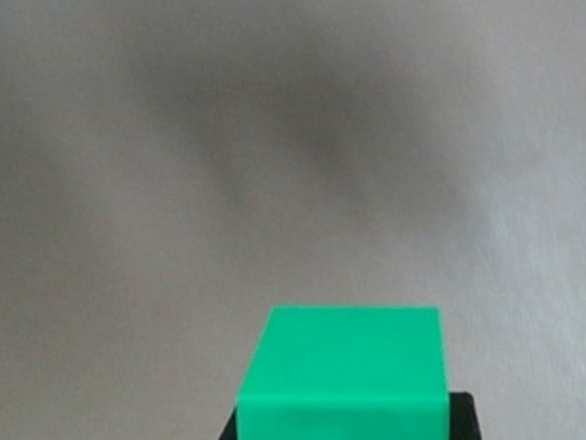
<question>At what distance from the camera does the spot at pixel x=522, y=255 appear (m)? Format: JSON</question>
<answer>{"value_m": 0.278}</answer>
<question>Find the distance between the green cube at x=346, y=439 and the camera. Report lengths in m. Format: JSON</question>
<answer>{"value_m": 0.121}</answer>
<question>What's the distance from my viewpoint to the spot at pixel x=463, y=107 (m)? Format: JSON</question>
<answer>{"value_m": 0.275}</answer>
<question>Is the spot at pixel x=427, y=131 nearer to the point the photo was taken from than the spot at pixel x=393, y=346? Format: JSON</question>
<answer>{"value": false}</answer>
